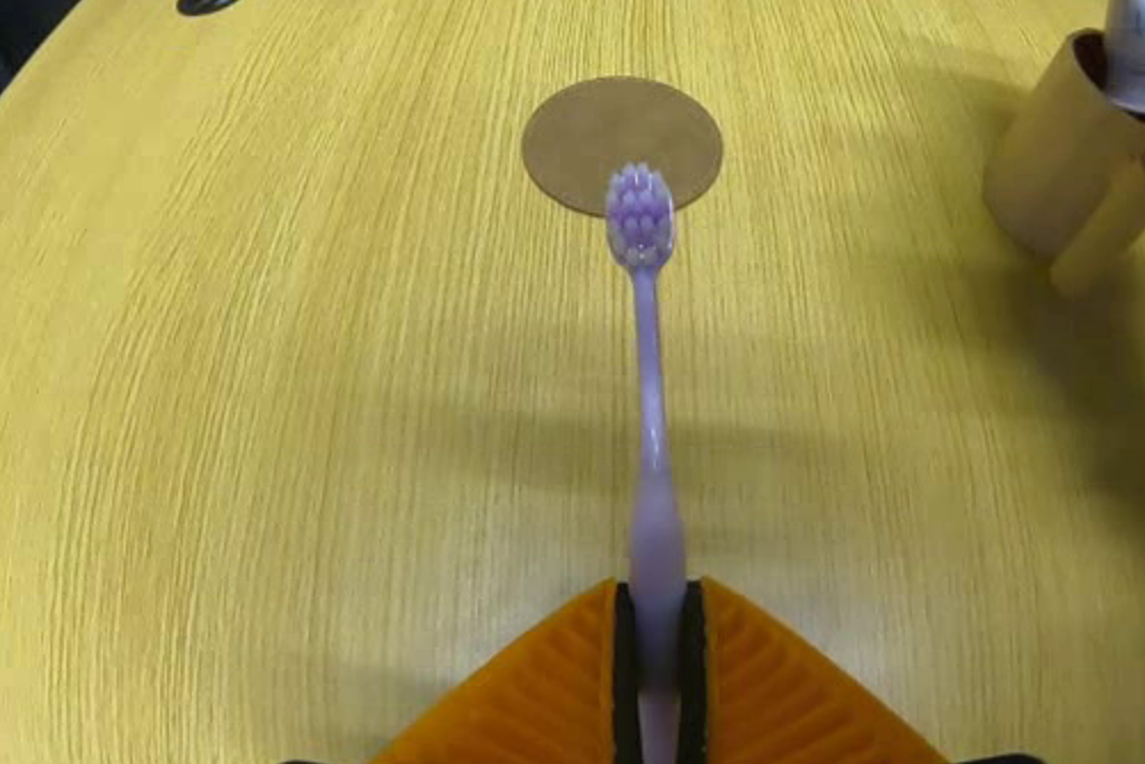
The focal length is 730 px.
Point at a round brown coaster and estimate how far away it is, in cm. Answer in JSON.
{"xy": [615, 120], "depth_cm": 34.4}
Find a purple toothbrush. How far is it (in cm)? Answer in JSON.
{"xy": [636, 207], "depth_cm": 15.8}
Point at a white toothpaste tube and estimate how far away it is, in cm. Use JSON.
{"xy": [1143, 58], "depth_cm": 23.6}
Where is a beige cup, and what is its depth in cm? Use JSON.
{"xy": [1084, 172], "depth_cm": 27.1}
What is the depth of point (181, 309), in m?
0.253
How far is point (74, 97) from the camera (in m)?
0.308
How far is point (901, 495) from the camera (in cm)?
25.0
